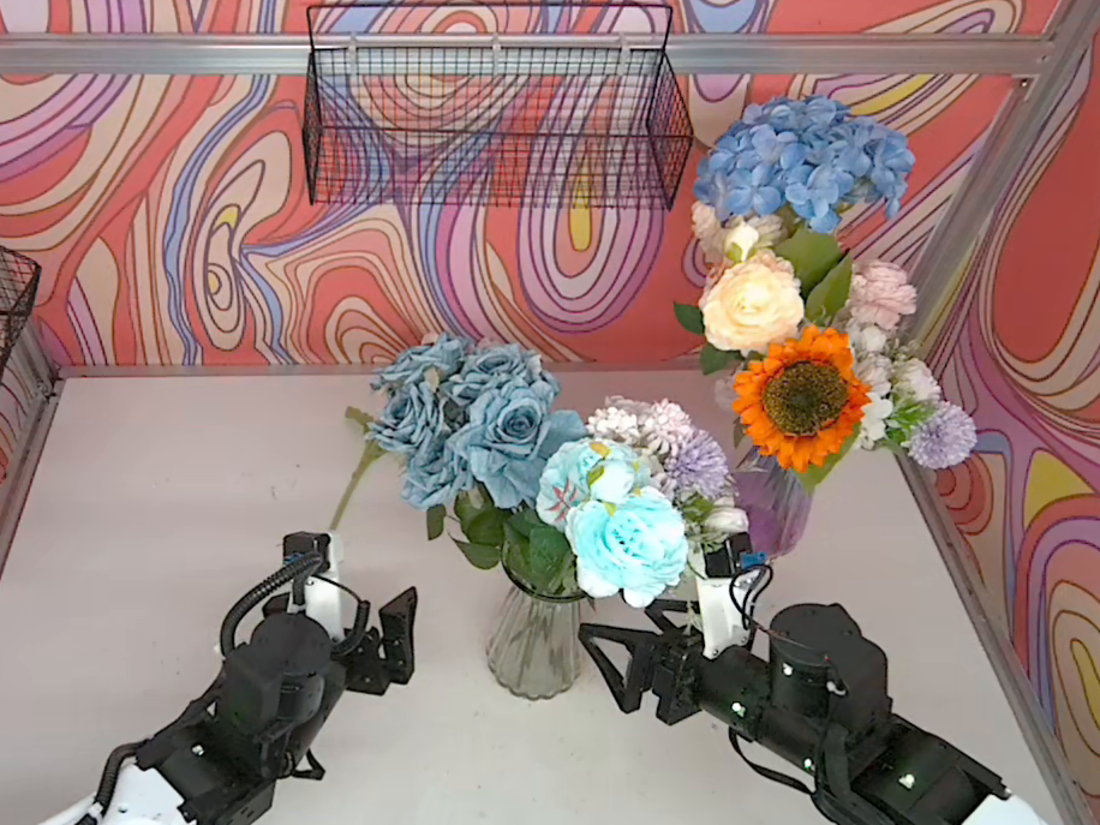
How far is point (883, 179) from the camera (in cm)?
78.2
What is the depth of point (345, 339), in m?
1.247
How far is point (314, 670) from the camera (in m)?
0.606
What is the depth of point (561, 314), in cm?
122.7
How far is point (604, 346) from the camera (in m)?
1.263
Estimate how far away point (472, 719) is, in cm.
91.5
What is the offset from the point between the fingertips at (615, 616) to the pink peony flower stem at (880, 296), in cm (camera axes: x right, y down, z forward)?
27.9, -29.5, 9.4
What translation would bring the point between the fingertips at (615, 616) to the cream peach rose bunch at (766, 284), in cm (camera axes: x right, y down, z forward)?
11.7, -28.2, -3.8
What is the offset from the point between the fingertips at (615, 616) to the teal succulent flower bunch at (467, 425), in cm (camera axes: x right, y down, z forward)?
-13.3, -16.3, -9.5
